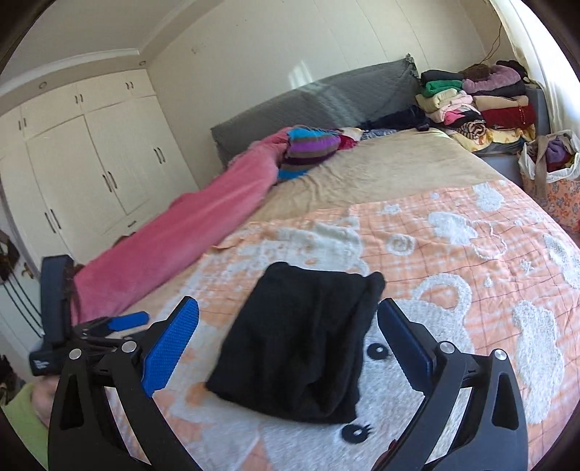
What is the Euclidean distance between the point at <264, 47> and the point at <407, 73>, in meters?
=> The distance is about 1.414 meters.
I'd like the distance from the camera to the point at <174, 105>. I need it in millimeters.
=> Close to 2254 millimeters.
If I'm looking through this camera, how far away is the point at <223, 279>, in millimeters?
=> Approximately 546 millimeters.
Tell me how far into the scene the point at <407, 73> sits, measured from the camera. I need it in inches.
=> Roughly 49.7 inches.
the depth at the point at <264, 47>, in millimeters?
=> About 1641 millimeters from the camera.
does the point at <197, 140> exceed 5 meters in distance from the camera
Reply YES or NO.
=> NO
